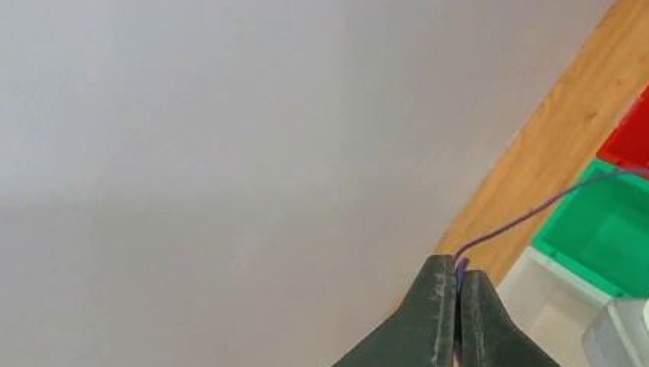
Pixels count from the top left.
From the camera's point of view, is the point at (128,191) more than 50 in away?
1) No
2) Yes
1
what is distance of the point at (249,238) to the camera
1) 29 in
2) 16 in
1
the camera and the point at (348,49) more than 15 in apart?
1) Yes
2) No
1
